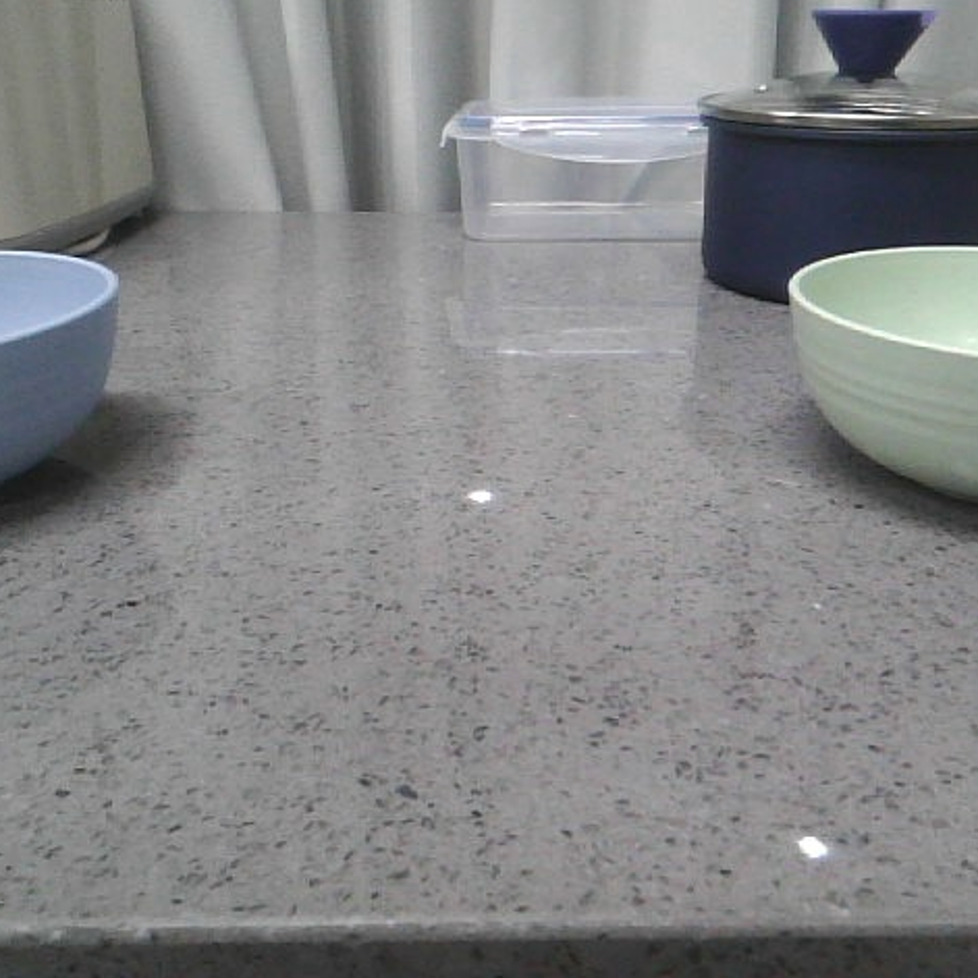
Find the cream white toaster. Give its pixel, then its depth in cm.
(23, 106), 52.2 cm
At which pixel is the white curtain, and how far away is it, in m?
(270, 96), 0.789 m
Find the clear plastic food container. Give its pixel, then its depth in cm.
(596, 171), 81.7 cm
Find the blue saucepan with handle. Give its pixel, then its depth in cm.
(837, 160), 47.3 cm
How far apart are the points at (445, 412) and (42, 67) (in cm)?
42.8
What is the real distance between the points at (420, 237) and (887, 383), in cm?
56.0
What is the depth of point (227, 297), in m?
0.764
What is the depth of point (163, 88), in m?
0.712
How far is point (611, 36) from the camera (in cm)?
78.6
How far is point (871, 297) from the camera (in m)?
0.366
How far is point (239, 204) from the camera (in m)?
0.747
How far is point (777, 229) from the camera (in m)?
0.497
